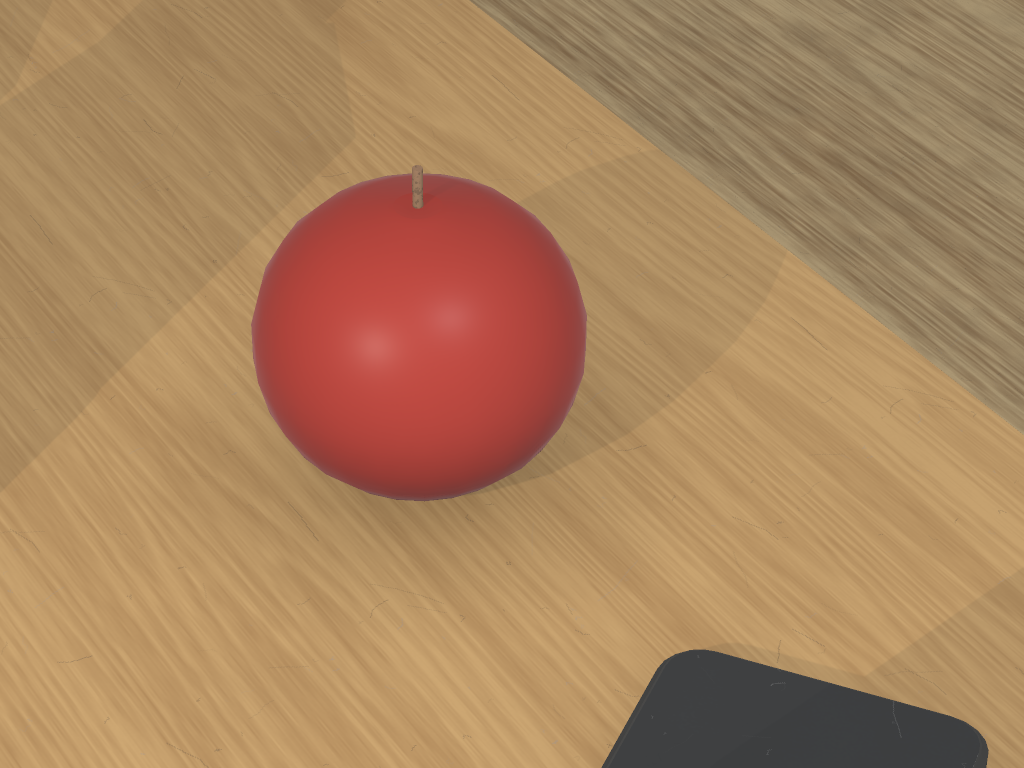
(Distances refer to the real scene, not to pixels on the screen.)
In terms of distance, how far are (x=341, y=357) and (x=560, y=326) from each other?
0.171 ft

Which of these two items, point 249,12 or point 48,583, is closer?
point 48,583

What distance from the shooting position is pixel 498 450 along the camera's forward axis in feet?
2.13

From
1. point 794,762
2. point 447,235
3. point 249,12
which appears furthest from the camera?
point 249,12

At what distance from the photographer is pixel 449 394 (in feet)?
2.09

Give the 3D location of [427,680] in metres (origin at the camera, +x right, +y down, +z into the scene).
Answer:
(-0.019, 0.066, 0.629)

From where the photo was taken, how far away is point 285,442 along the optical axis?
700 mm

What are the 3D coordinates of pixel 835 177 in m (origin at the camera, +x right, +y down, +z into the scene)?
(0.296, -0.189, 2.580)

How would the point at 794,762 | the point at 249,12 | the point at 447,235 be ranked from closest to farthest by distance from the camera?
the point at 794,762 < the point at 447,235 < the point at 249,12

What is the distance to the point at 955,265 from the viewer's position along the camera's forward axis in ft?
8.08

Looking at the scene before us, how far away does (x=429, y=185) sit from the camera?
0.66 m

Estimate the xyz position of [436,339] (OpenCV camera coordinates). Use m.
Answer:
(-0.017, -0.010, 0.634)

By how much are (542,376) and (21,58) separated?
277mm

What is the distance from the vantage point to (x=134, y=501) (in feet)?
2.23

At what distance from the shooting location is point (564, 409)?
0.66m

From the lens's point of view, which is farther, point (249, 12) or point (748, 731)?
point (249, 12)

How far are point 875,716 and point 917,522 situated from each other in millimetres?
80

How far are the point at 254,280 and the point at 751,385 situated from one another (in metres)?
0.14

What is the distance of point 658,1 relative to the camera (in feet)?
9.36

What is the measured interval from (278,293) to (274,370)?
1.8 cm

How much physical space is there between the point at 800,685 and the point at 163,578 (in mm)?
151

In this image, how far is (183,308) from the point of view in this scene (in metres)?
0.75
